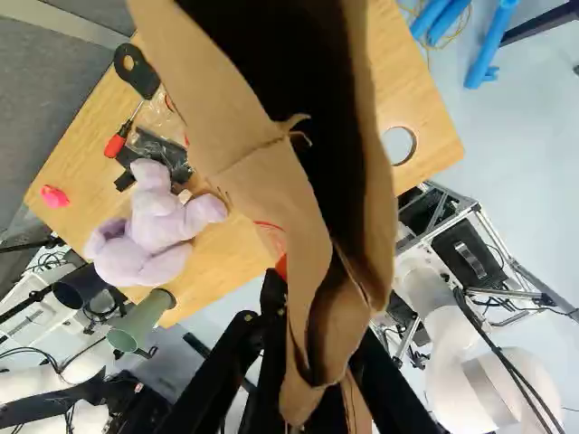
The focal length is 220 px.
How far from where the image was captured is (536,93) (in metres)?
0.948

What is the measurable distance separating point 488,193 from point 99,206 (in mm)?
1684

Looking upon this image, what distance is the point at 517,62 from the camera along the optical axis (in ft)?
2.994

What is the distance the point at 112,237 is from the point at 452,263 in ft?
3.300

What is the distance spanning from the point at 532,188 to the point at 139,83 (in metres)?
1.714

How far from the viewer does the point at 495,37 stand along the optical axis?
80.6cm

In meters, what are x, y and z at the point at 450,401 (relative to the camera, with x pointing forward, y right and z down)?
(0.420, 0.304, 0.352)

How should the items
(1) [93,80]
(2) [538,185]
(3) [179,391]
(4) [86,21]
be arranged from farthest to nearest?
1. (3) [179,391]
2. (2) [538,185]
3. (1) [93,80]
4. (4) [86,21]

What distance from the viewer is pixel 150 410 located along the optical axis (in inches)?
86.55

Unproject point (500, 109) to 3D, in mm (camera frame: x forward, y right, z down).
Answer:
(994, 955, -548)

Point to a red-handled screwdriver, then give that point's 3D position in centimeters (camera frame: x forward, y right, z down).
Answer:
(115,144), at (50.0, -43.2, -19.2)

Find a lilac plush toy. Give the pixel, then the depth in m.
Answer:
(153, 226), 0.470 m

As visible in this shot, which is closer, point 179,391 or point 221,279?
point 221,279

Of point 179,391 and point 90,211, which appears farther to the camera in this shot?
point 179,391

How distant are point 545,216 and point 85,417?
231.1 cm

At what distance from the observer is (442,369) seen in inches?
18.43

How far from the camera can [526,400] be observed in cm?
33.9

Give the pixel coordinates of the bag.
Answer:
(261,171)

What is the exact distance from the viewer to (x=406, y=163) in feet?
1.572

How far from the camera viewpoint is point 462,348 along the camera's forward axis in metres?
0.510
